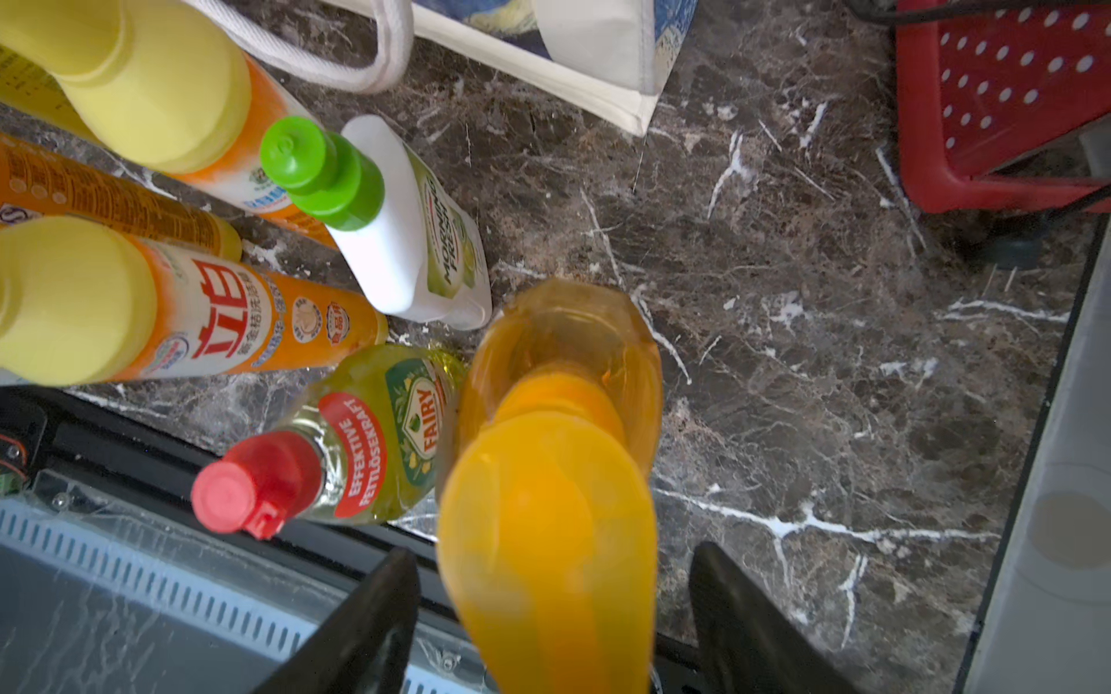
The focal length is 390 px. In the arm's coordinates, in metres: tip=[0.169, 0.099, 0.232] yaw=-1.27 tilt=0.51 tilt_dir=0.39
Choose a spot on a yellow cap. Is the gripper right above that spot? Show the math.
Yellow cap: pixel (98, 290)
Going straight down, the gripper lands at: (569, 423)
Gap right in the picture ≈ -0.148 m
Gap up in the picture ≈ 0.067 m
Picture right, in the arm's axes = (cos(yaw), sin(yaw)) = (cos(-1.27), sin(-1.27)) = (0.296, -0.955)
Picture up, in the arm's axes = (-sin(yaw), cos(yaw)) = (0.955, 0.296)
Move = gap right × picture right + gap up × picture up = -0.148 × (0.296, -0.955) + 0.067 × (0.955, 0.296) = (0.020, 0.161) m
Goal = tip + move = (0.169, 0.099) + (0.020, 0.161) = (0.189, 0.260) m
Length of the move = √(0.020² + 0.161²) = 0.162 m
Lined up (within 0.02 m)? 0.162 ≥ 0.02, so no
